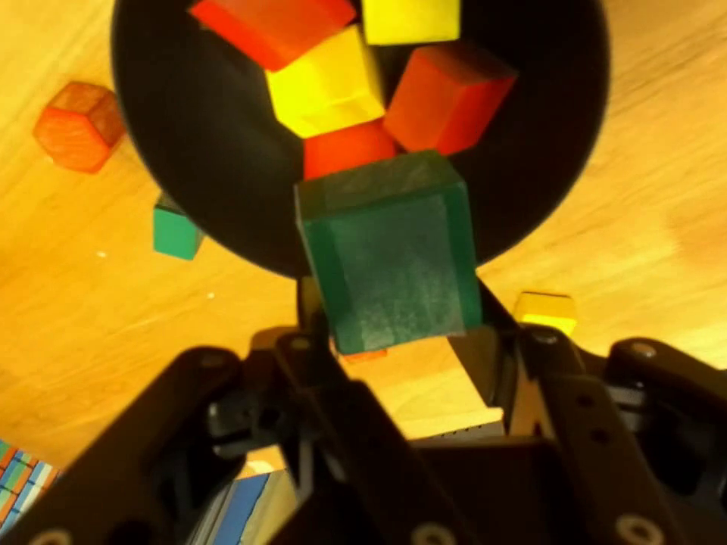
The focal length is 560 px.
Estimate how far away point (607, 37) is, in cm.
16.6
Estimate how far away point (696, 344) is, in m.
0.328
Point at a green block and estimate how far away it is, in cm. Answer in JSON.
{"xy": [398, 264], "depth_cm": 13.5}
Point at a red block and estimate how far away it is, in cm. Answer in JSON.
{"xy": [447, 98], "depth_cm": 20.6}
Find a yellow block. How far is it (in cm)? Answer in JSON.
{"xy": [327, 82], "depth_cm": 21.3}
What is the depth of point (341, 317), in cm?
14.0
